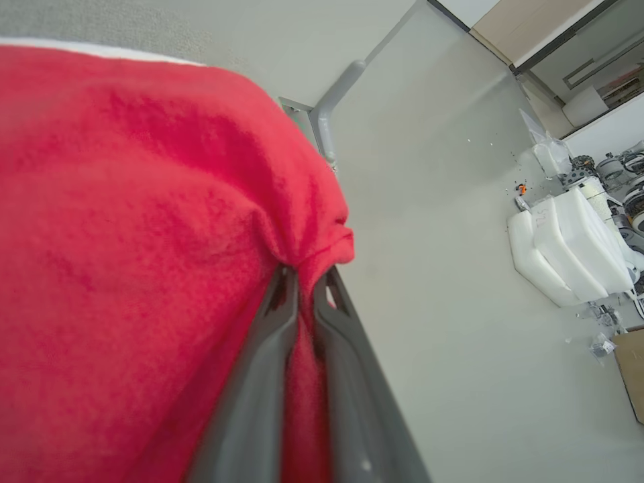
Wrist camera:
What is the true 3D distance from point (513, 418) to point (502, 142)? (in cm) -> about 168.5 centimeters
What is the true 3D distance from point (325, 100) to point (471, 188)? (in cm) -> about 97.6 centimeters
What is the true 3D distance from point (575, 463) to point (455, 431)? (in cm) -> about 61.1 centimeters
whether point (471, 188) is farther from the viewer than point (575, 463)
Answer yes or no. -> yes
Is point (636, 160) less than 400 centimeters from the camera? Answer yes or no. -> yes
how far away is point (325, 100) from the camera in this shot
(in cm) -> about 83.0 centimeters
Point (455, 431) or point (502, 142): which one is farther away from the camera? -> point (502, 142)
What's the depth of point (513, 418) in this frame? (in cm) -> about 99.9 centimeters
